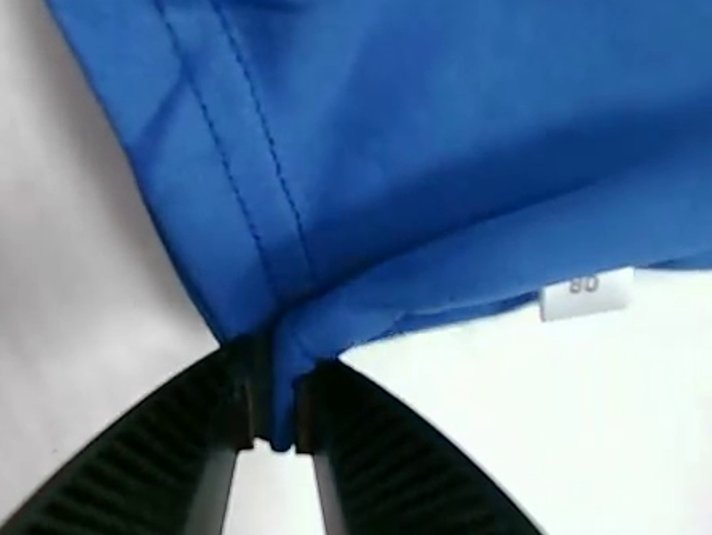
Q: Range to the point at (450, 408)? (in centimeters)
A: 15 centimeters.
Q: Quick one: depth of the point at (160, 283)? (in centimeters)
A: It's about 13 centimeters away.
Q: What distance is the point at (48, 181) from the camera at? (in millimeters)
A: Roughly 124 millimeters from the viewpoint.
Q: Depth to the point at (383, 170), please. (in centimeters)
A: 13 centimeters from the camera.
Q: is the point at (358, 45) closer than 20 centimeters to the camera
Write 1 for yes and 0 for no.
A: 1
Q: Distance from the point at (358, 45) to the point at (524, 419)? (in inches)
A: Looks like 3 inches.
